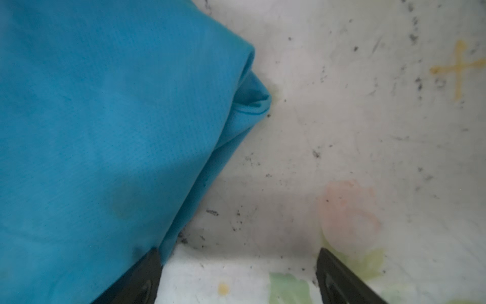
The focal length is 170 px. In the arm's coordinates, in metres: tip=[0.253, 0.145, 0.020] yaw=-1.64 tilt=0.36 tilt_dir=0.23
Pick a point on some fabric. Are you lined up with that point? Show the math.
Fabric: pixel (134, 97)
Going straight down, the gripper lands at: (238, 244)
Offset right in the picture ~ -0.043 m
Offset up in the picture ~ 0.078 m
Picture right, in the arm's axes = (cos(yaw), sin(yaw)) = (cos(-1.64), sin(-1.64)) = (-0.069, -0.998)
Picture up, in the arm's axes = (-sin(yaw), cos(yaw)) = (0.998, -0.069)
Move = offset right * picture right + offset up * picture up = -0.043 * (-0.069, -0.998) + 0.078 * (0.998, -0.069) = (0.081, 0.038) m
New position = tip + move = (0.253, 0.145) + (0.081, 0.038) = (0.334, 0.183) m
Length of the move = sqrt(0.081**2 + 0.038**2) = 0.089 m
Lined up (within 0.02 m)? 0.089 >= 0.02, so no
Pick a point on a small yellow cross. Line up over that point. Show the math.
Small yellow cross: pixel (436, 70)
Going straight down, the gripper lands at: (238, 244)
Offset right in the picture ~ 0.103 m
Offset up in the picture ~ 0.093 m
Picture right, in the arm's axes = (cos(yaw), sin(yaw)) = (cos(-1.64), sin(-1.64)) = (-0.069, -0.998)
Picture up, in the arm's axes = (-sin(yaw), cos(yaw)) = (0.998, -0.069)
Move = offset right * picture right + offset up * picture up = 0.103 * (-0.069, -0.998) + 0.093 * (0.998, -0.069) = (0.086, -0.109) m
New position = tip + move = (0.253, 0.145) + (0.086, -0.109) = (0.339, 0.036) m
Length of the move = sqrt(0.086**2 + (-0.109)**2) = 0.139 m
Lined up before moving (within 0.02 m)? 0.139 >= 0.02, so no
